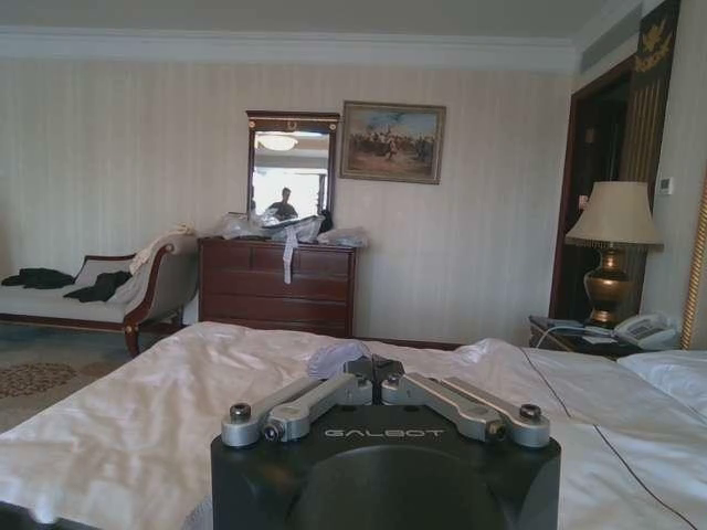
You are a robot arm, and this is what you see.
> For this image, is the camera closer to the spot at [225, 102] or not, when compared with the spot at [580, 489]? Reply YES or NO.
NO
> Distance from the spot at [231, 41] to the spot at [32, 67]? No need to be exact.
1.7 meters
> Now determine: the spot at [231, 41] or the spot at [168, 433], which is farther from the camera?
The spot at [231, 41]
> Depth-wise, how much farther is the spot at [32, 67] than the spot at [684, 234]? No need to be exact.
1.7 meters
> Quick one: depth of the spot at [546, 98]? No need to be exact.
3.4 meters
